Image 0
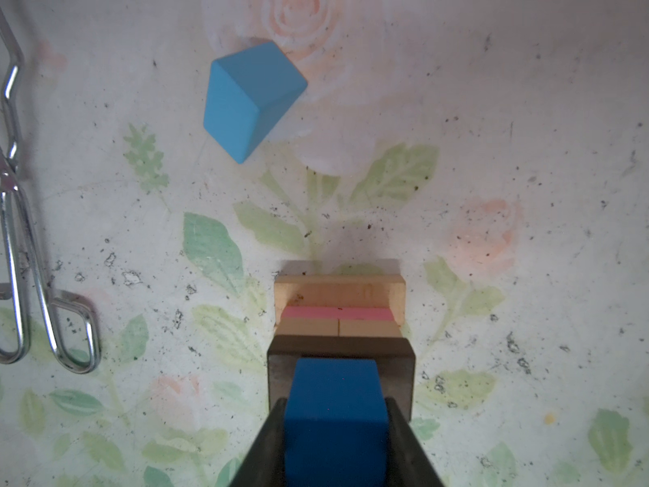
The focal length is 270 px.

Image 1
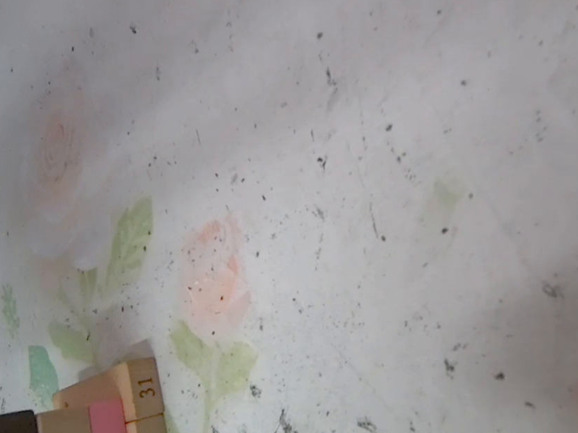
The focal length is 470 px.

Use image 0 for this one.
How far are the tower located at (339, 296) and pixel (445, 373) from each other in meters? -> 0.090 metres
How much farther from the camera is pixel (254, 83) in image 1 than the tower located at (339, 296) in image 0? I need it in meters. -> 0.040 metres
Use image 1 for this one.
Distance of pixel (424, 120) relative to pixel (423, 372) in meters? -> 0.071 metres
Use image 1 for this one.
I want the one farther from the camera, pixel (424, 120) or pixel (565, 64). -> pixel (424, 120)
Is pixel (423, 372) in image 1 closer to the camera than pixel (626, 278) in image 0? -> yes
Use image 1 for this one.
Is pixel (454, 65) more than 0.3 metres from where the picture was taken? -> no
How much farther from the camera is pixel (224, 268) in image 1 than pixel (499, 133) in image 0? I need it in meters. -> 0.046 metres
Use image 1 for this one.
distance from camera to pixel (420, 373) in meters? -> 0.133 metres
